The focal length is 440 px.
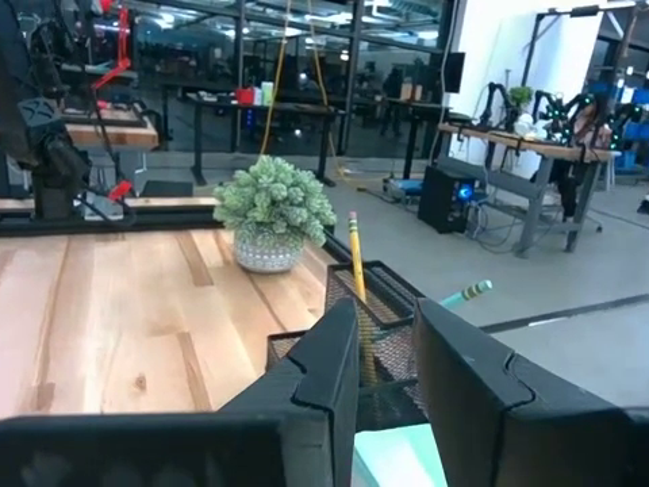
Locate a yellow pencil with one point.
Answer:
[356, 271]

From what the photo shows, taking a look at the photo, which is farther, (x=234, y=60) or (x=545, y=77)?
(x=234, y=60)

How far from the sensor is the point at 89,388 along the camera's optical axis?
1.175 feet

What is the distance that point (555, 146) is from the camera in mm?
2877

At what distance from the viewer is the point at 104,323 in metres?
0.445

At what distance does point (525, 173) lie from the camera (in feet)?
11.340

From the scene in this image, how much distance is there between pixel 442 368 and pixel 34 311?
485 mm

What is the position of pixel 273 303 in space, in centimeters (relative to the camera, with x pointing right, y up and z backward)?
(-5.8, -6.9, -51.6)

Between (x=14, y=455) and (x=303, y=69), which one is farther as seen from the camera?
(x=303, y=69)

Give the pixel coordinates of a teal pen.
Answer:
(465, 292)

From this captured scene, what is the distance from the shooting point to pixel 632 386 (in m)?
1.822

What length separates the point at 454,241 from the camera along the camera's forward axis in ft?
11.142

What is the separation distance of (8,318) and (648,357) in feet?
8.305

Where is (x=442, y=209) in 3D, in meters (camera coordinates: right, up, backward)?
(0.942, 0.275, -3.436)

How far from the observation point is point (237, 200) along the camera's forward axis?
539 mm

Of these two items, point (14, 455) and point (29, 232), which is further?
point (29, 232)

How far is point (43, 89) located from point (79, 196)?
0.494 ft

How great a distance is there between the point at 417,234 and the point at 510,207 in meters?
0.770

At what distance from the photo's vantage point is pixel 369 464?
27.5 centimetres
